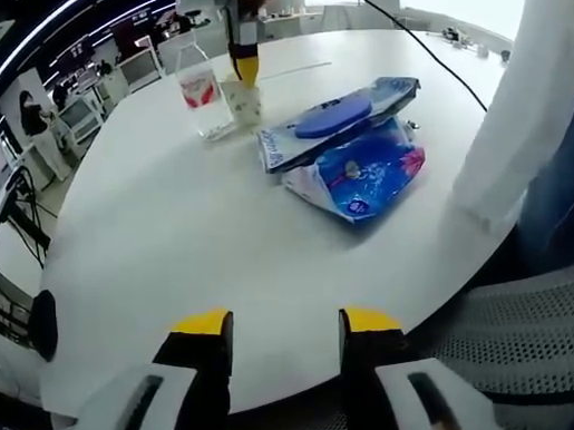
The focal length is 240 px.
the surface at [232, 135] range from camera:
0.35 m.
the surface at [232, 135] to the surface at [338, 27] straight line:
1.57 m.
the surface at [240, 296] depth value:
0.18 m.
